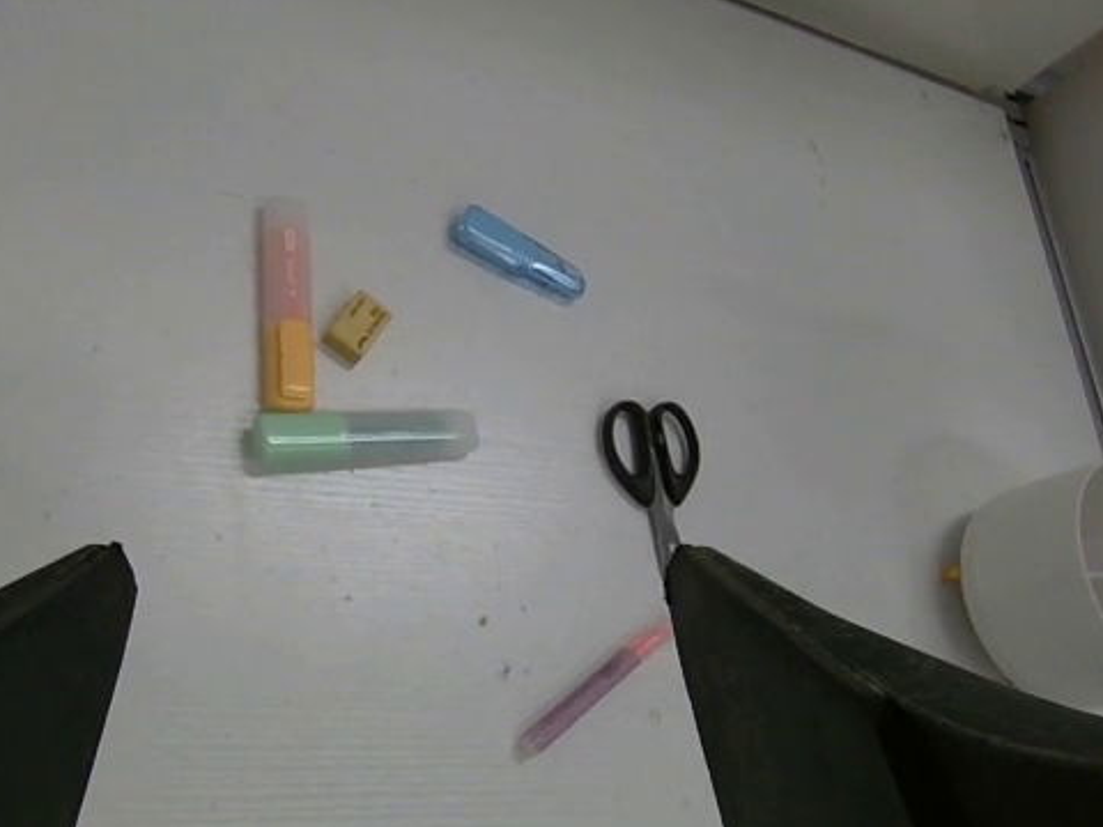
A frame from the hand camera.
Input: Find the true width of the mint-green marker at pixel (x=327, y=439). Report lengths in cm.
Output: 2.7
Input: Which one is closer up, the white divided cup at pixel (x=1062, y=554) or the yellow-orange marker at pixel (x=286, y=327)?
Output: yellow-orange marker
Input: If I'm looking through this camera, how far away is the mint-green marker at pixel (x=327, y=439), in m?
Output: 0.423
